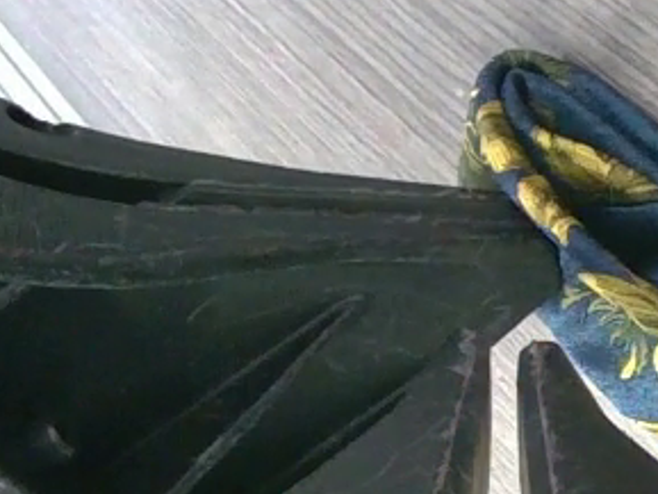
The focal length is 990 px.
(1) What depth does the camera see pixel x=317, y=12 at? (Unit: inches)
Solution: 9.1
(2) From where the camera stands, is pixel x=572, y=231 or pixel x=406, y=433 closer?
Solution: pixel x=406, y=433
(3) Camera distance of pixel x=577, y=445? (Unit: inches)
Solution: 3.7
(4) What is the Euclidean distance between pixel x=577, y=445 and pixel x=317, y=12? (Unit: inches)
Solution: 6.2
